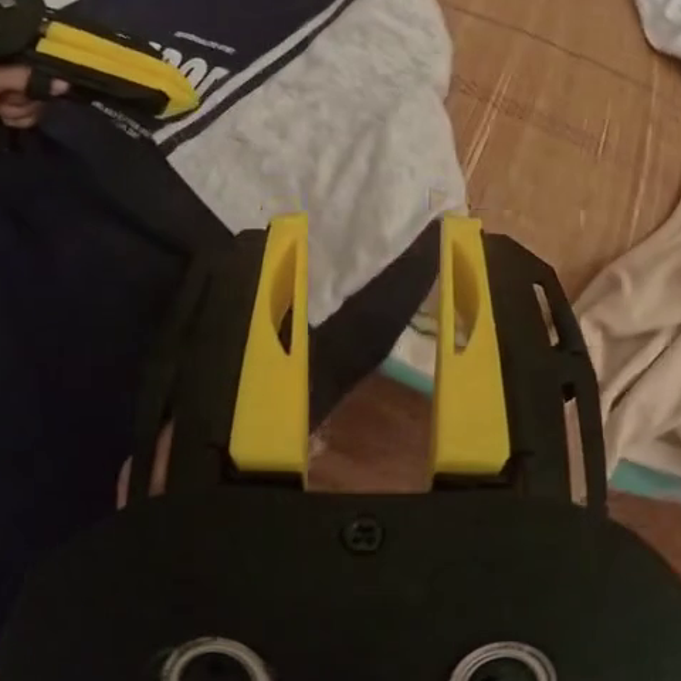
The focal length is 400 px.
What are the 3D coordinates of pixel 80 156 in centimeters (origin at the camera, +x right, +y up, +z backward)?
(-23.2, 14.4, -27.9)

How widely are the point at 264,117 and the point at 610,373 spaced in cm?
29.3

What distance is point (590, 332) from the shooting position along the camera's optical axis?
21.1 centimetres

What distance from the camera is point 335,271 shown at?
237 mm

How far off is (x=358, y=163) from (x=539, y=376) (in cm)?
20.4

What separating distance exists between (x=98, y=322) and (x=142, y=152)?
5.48 inches

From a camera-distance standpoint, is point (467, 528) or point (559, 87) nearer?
point (467, 528)

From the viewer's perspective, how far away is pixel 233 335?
0.271ft

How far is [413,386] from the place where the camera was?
26.3 centimetres

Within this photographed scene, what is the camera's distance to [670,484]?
0.852 feet

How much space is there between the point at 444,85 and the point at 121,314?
283 millimetres

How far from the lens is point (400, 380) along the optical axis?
10.40 inches

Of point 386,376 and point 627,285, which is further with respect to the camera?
point 386,376

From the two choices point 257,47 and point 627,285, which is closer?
point 627,285

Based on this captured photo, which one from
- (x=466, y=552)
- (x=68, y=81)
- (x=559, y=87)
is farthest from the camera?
(x=559, y=87)

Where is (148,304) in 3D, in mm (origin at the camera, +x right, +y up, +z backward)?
(-132, 19, -257)

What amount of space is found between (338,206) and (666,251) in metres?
0.218

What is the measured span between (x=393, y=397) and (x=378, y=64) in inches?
9.38

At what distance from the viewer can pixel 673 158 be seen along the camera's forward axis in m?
0.235

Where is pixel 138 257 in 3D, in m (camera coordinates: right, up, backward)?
(-0.146, 0.053, -0.262)

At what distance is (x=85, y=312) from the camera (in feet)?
0.841

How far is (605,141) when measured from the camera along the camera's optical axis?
9.52 inches

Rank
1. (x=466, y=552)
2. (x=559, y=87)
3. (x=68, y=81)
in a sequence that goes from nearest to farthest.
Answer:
1. (x=466, y=552)
2. (x=68, y=81)
3. (x=559, y=87)
